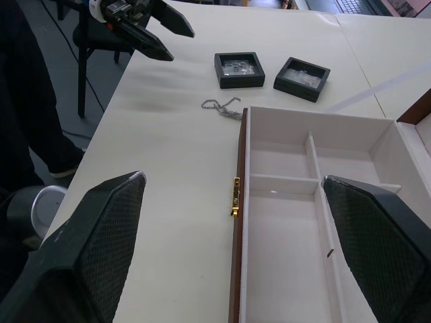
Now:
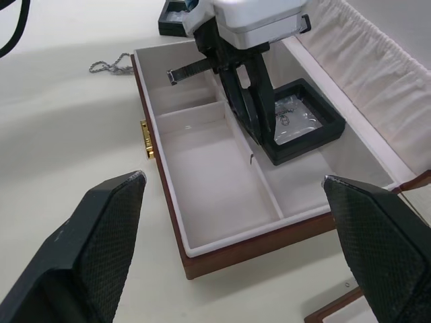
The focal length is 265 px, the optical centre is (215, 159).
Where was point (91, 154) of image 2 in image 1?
[181, 186]
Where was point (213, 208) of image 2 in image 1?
[275, 287]
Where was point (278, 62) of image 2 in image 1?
[389, 155]
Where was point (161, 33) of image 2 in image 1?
[274, 87]
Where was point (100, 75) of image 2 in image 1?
[209, 113]
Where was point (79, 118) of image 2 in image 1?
[180, 148]
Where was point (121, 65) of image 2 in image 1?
[230, 109]
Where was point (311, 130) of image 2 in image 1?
hidden
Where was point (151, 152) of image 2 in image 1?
[235, 212]
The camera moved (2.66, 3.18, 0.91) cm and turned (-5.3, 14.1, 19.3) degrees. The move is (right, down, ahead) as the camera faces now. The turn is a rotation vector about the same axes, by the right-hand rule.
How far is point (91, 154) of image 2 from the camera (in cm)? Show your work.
In image 1: (181, 186)
Lens distortion: small
Without the rotation = (181, 186) rotated by (5.3, -14.1, -19.3) degrees = (120, 184)
Parallax in y = 184 - 154 = 30 px
Pixels from centre = 184 - 159 = 25 px
Depth = (focal length · move down - pixels from centre · move ahead) / parallax = (265 · 3.18 - 25 · 0.91) / 30 = (842.7 - 22.75) / 30 = 819.95 / 30 = 27.3 cm
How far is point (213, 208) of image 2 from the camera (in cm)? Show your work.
In image 1: (275, 287)
Lens distortion: small
Without the rotation = (275, 287) rotated by (5.3, -14.1, -19.3) degrees = (241, 240)
Parallax in y = 240 - 208 = 32 px
Pixels from centre = 240 - 159 = 81 px
Depth = (focal length · move down - pixels from centre · move ahead) / parallax = (265 · 3.18 - 81 · 0.91) / 32 = (842.7 - 73.71) / 32 = 768.99 / 32 = 24.0 cm
